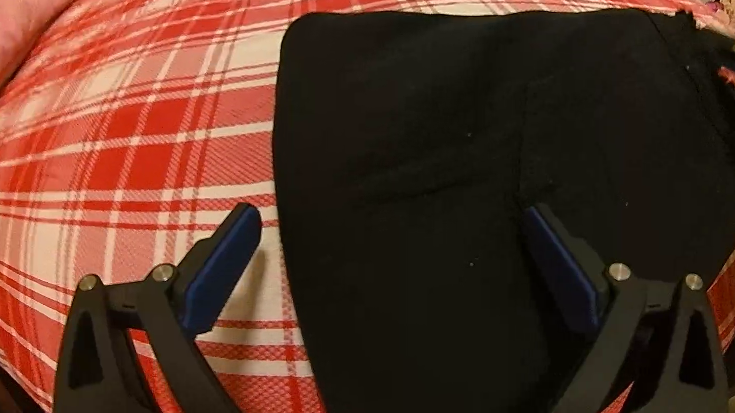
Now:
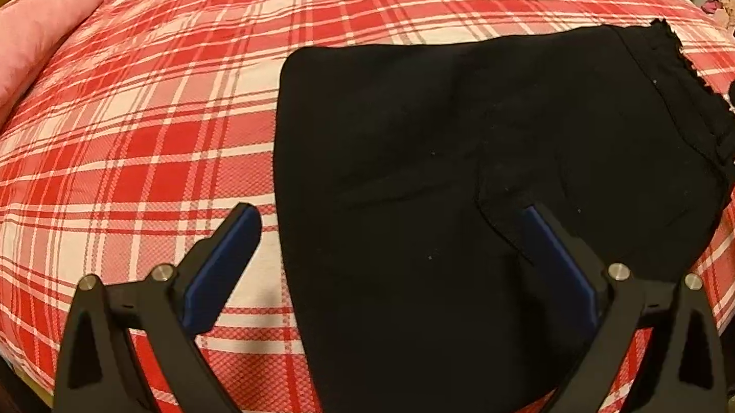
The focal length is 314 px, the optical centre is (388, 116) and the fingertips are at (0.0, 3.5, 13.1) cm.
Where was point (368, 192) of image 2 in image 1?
[386, 180]
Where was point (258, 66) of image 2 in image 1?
[255, 38]
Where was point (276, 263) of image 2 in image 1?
[275, 260]
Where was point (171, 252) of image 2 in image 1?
[150, 248]
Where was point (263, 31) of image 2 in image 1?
[261, 4]
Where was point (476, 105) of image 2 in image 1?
[505, 84]
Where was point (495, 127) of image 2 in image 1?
[527, 107]
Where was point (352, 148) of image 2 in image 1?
[366, 127]
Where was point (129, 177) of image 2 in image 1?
[107, 161]
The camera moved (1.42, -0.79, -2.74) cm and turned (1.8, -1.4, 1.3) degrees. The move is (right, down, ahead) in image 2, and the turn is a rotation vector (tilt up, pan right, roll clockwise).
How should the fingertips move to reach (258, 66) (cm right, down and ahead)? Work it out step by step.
Match in image 1: (255, 38)
Lens distortion: too large to triangulate
Depth ≈ 26.6 cm
Right of the camera ≈ -11.8 cm
Down from the camera ≈ -4.6 cm
Offset = (right, down, depth) − fingertips = (-11.8, -4.6, 26.6) − (0.0, 3.5, 13.1) = (-11.8, -8.1, 13.5) cm
Would the fingertips close on that exact spot? no
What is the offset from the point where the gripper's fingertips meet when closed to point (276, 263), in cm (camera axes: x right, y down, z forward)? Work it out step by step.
Match in image 1: (275, 260)
Lens distortion: too large to triangulate
Depth ≈ 14.1 cm
Right of the camera ≈ -5.8 cm
Down from the camera ≈ 7.5 cm
Offset = (right, down, depth) − fingertips = (-5.8, 7.5, 14.1) − (0.0, 3.5, 13.1) = (-5.8, 4.0, 1.0) cm
Would the fingertips close on that exact spot? no
